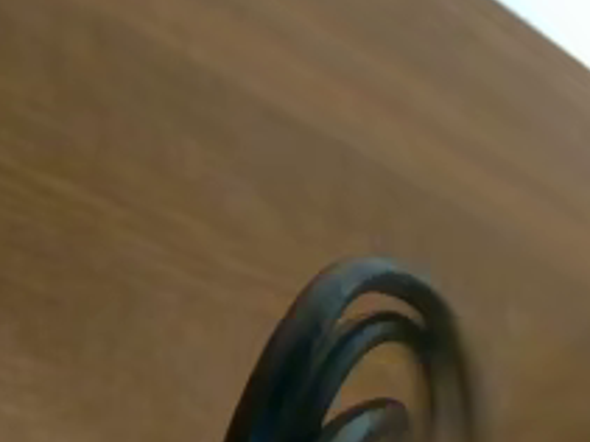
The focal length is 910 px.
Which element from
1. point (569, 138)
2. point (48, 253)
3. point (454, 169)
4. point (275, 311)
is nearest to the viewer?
point (48, 253)

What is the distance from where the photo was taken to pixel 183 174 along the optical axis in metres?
0.412

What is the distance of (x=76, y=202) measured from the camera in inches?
14.81

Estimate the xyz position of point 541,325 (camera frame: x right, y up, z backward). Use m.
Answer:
(0.145, -0.063, -0.542)

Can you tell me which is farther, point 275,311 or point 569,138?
point 569,138

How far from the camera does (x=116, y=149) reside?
1.292 ft

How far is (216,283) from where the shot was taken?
40.9cm

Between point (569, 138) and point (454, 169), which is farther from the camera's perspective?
point (569, 138)

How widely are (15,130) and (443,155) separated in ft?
0.828

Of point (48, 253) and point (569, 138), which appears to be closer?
point (48, 253)

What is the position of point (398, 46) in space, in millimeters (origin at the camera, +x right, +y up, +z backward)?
(58, 97, -523)

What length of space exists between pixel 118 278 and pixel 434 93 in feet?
0.780

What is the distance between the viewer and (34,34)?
384mm

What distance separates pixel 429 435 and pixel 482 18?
0.888ft

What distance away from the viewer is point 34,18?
0.386m

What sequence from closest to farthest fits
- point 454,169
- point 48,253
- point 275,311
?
point 48,253, point 275,311, point 454,169

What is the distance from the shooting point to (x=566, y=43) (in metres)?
0.614

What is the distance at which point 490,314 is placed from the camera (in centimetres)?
51.6

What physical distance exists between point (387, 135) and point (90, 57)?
17.4cm

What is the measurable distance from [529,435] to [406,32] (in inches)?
9.43

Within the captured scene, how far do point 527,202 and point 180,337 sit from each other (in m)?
0.264

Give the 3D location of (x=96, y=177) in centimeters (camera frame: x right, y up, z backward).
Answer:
(-8.4, 1.8, -38.4)

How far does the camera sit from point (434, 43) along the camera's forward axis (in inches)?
21.39
